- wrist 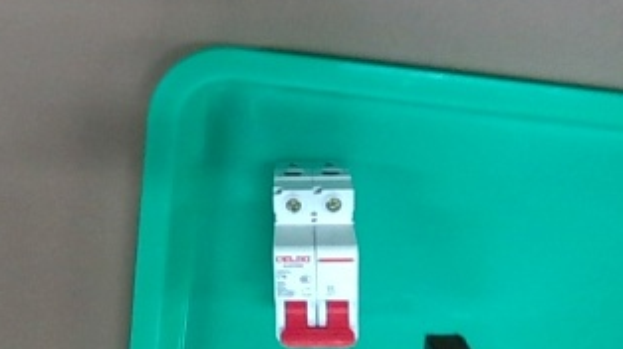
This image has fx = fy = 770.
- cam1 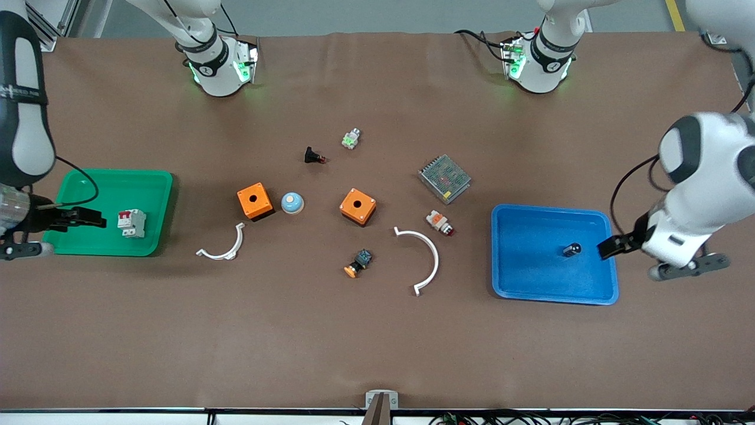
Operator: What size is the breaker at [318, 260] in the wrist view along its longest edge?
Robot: Approximately 76 millimetres.
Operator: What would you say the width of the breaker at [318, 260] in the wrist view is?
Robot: Approximately 35 millimetres.
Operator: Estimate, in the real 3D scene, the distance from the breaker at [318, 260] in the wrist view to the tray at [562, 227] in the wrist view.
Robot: Approximately 136 millimetres.
